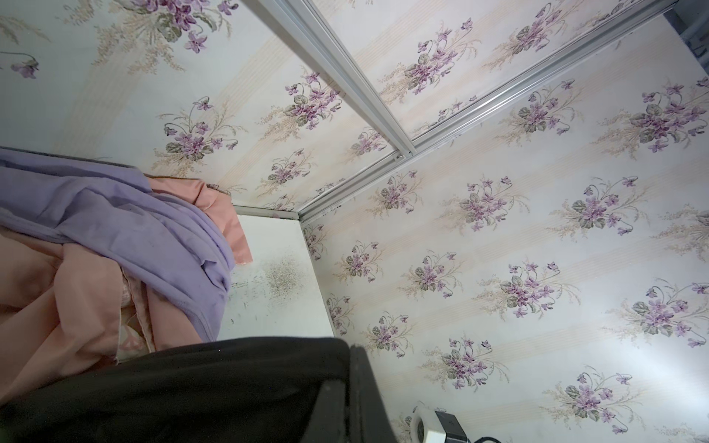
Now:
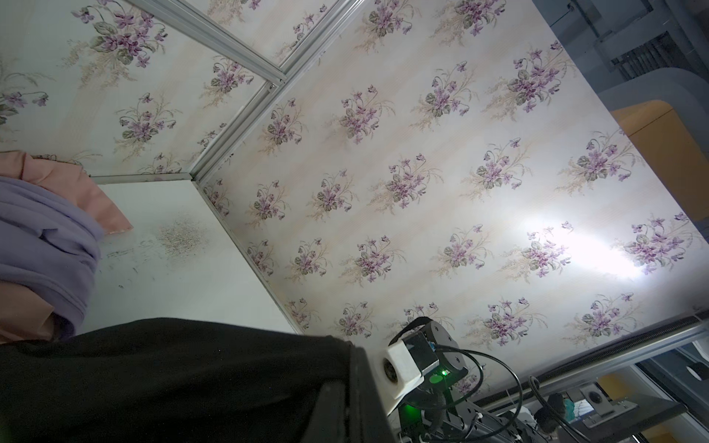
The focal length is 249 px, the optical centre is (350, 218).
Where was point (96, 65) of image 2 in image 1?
[280, 125]
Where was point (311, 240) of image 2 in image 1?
[397, 315]
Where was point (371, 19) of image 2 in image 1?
[521, 114]
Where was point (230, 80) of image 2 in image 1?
[366, 146]
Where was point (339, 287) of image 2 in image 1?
[415, 378]
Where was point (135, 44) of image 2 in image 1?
[314, 113]
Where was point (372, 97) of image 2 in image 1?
[505, 188]
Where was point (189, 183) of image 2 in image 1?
[297, 224]
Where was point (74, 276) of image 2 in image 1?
[212, 311]
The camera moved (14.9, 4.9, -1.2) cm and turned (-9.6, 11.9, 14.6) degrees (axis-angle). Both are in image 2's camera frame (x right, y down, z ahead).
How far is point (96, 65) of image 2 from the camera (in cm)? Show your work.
In image 1: (280, 125)
Lens distortion: small, but non-square pixels can throw off triangulation
Depth ≈ 40.5 cm
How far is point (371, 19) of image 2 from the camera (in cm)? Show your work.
In image 1: (521, 114)
Lens distortion: small, but non-square pixels can throw off triangulation
Depth ≈ 62.1 cm
